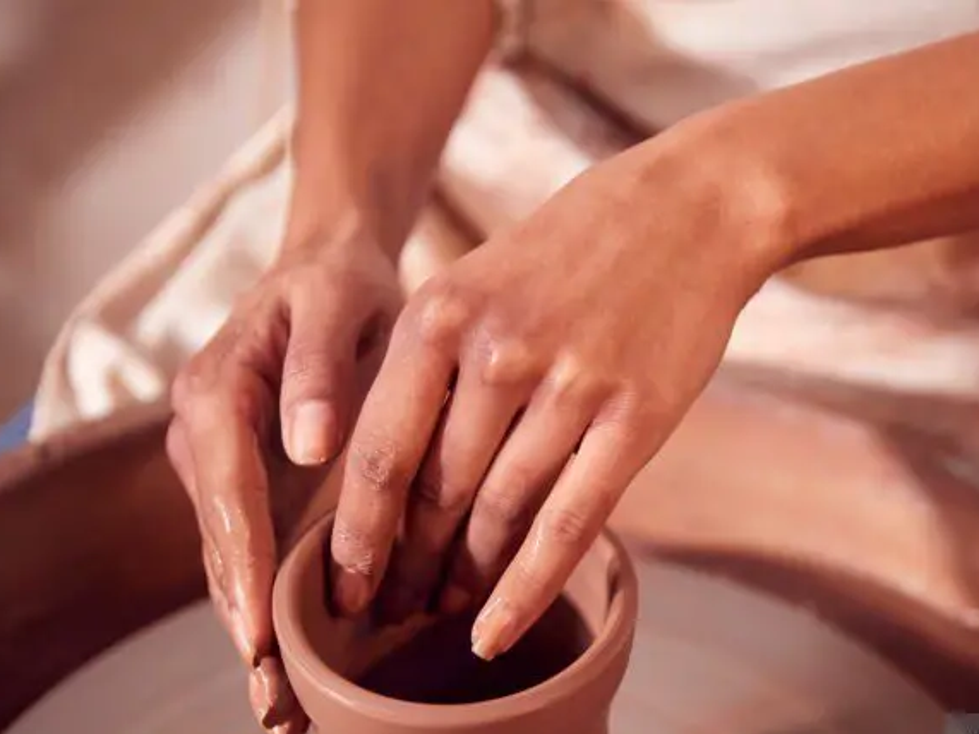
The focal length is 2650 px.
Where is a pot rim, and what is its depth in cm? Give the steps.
Pixel: (456, 714)
Edges: (280, 647), (628, 647)
Size in the image = 628 - 280 = 348 px
Real size ~ 9.3 cm
Distance = focal length * real size / size in the image = 2650 * 9.3 / 348 = 70.8 cm
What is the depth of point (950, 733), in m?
0.868
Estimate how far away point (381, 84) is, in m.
0.939
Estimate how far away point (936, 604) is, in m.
0.946
